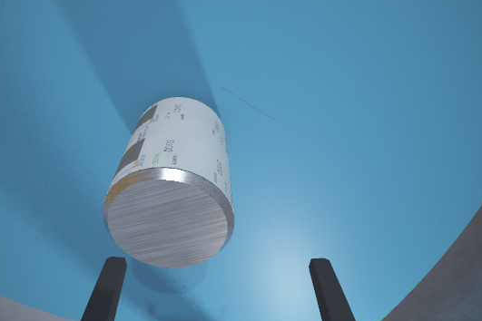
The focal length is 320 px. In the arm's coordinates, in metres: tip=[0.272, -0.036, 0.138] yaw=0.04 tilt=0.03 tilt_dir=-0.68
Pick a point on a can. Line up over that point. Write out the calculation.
Can: at (172, 187)
Spot straight below the gripper: (212, 102)
Gap right in the image ~ -0.020 m
Gap up in the image ~ -0.002 m
Image right, in the arm's axes = (cos(yaw), sin(yaw)) = (cos(0.04), sin(0.04)) = (0.999, 0.040)
Image up, in the arm's axes = (-sin(yaw), cos(yaw)) = (-0.040, 0.999)
Move = gap right * image right + gap up * image up = -0.020 * (0.999, 0.040) + (-0.002) * (-0.040, 0.999) = (-0.020, -0.003) m
Goal = tip + move = (0.272, -0.036) + (-0.020, -0.003) = (0.252, -0.039) m
Length of the move = sqrt((-0.020)**2 + (-0.003)**2) = 0.02022 m
Lined up already (within 0.02 m)? 0.02022 >= 0.02, so no
